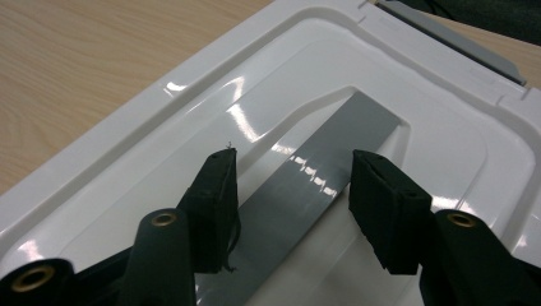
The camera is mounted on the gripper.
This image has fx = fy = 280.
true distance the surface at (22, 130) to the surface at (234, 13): 26.3 cm
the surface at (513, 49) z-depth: 31.7 cm
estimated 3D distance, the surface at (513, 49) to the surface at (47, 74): 52.8 cm
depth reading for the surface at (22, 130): 27.5 cm
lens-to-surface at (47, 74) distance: 30.6 cm
